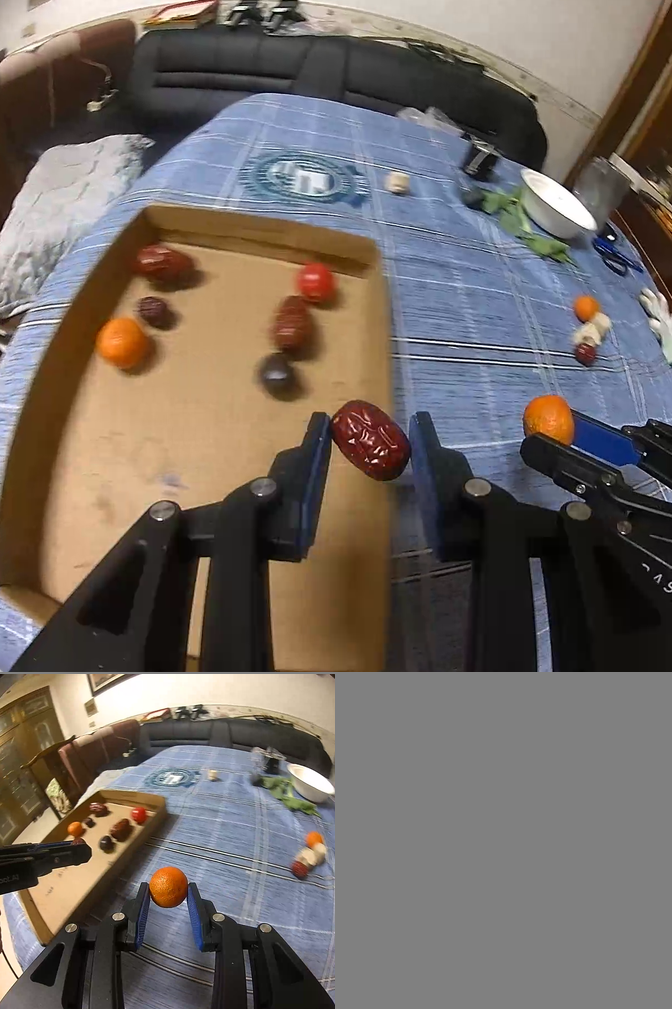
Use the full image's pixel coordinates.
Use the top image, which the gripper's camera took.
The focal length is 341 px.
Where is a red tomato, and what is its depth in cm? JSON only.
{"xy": [316, 283], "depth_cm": 23.3}
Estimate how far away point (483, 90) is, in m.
1.02
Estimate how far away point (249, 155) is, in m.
0.36
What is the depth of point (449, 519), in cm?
6.9
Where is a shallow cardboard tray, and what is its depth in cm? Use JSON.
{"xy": [152, 450], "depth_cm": 15.3}
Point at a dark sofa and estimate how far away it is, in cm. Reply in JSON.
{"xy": [319, 80], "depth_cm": 97.1}
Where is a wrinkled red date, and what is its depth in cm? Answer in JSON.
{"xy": [370, 446], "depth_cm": 10.6}
